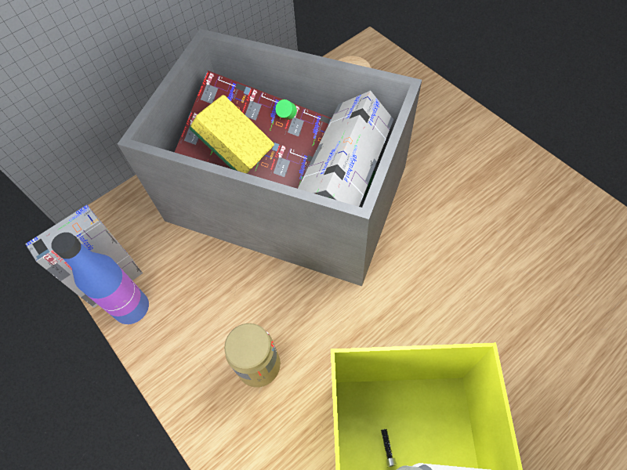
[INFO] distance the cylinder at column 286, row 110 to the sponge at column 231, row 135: 0.108 metres
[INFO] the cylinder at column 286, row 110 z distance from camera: 0.783 metres
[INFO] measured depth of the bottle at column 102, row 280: 0.681 metres
